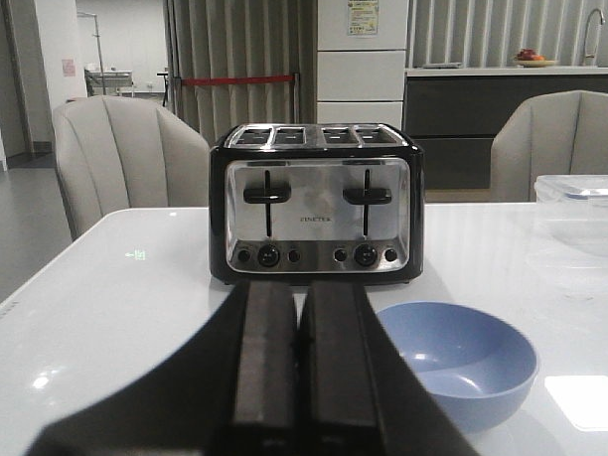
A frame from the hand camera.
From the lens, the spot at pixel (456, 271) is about 65 cm away.
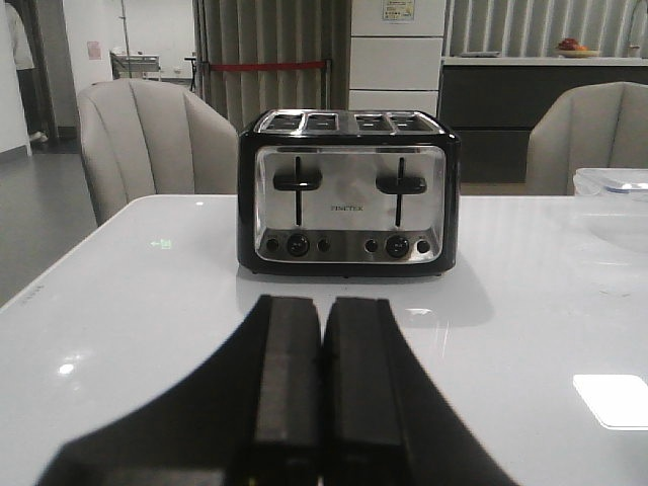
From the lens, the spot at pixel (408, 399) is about 8 cm away.
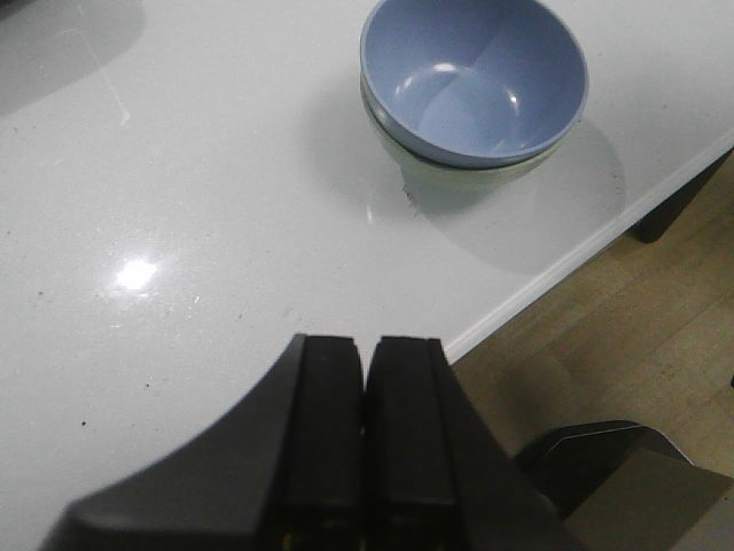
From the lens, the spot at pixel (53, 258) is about 35 cm away.
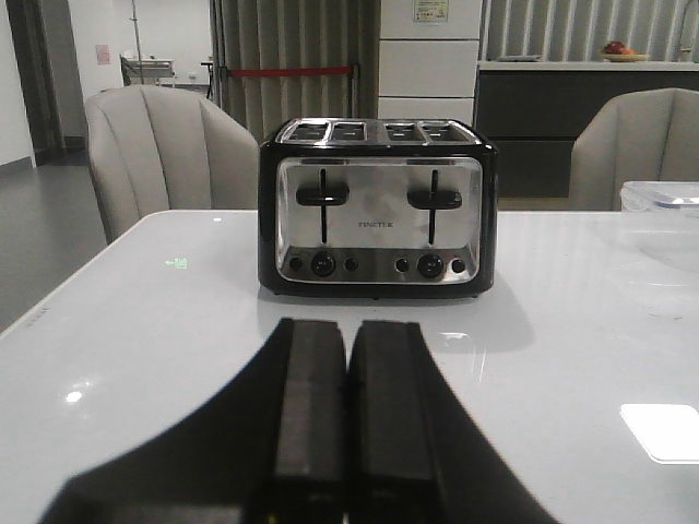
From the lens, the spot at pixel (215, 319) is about 55 cm away.
